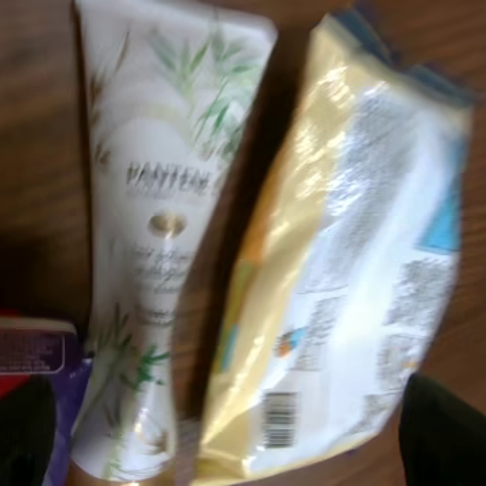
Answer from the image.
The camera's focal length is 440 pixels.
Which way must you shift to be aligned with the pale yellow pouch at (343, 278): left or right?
right

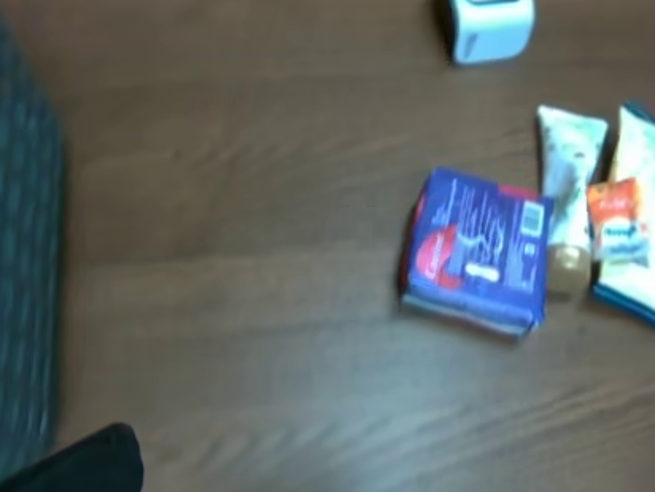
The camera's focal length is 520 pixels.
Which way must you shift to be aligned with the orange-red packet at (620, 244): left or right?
right

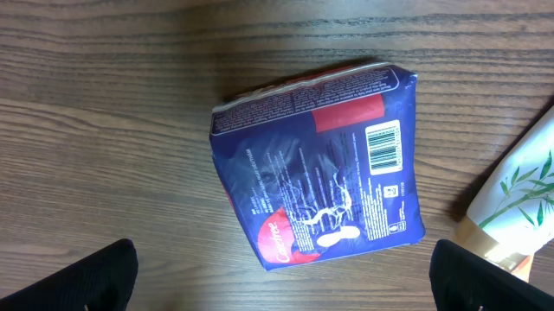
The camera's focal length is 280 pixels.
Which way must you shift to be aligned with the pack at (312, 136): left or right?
right

